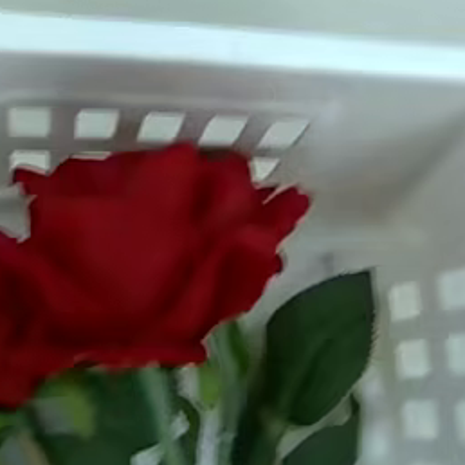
In reality, the silky red rose at pixel x=119, y=258 is 0.084 m wide.
In this image, the depth of the silky red rose at pixel x=119, y=258 is roughly 0.217 m.
